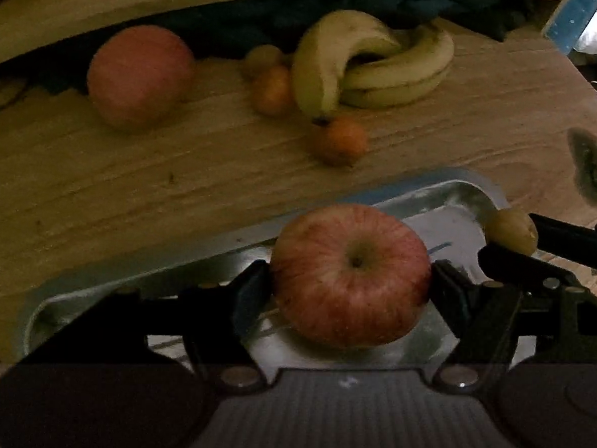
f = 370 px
**Question:** Width across the red apple at x=351, y=270, please. Use millimeters. No need to be exact. Leave out the unit.
**Answer:** 61

